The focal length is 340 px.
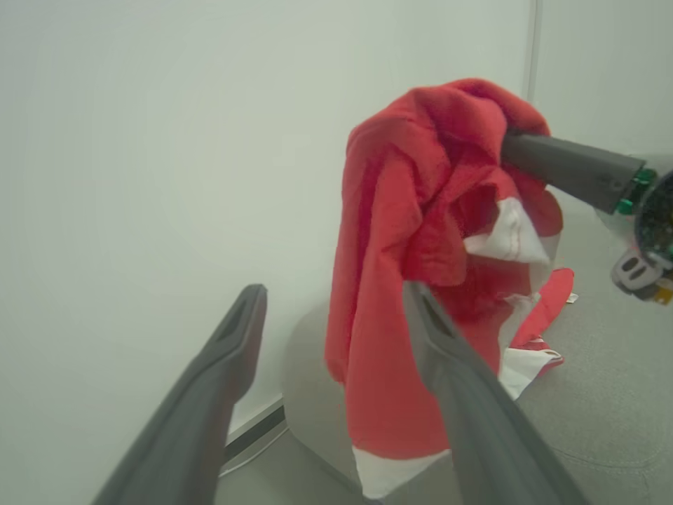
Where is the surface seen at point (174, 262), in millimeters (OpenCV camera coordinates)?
(-274, 17, 584)

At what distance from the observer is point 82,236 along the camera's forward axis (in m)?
0.478

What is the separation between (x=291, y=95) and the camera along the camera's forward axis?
2.236 feet

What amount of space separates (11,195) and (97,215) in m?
0.097

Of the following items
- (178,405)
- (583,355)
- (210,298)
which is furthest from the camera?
(210,298)

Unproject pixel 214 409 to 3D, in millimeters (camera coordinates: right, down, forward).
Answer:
(-24, 32, 68)

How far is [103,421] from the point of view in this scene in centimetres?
54.5

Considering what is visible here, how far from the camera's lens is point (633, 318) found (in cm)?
53.4

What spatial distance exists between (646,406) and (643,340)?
0.491ft

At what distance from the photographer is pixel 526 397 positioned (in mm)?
400

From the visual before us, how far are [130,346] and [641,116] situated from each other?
175.5cm

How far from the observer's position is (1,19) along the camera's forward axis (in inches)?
14.70

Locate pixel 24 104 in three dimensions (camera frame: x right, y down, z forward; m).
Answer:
(-0.376, -0.179, 0.405)

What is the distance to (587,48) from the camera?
1297 mm

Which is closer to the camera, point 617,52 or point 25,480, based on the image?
point 25,480

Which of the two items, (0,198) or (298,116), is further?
(298,116)

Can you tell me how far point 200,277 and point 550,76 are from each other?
1.610m

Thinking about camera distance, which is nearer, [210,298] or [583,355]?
[583,355]

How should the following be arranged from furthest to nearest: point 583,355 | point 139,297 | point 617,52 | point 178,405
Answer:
1. point 617,52
2. point 139,297
3. point 583,355
4. point 178,405

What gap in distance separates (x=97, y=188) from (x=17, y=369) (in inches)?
10.70

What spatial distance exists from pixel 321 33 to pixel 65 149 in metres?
0.512

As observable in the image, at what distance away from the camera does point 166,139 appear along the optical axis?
0.534 meters

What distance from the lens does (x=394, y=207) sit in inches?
5.61
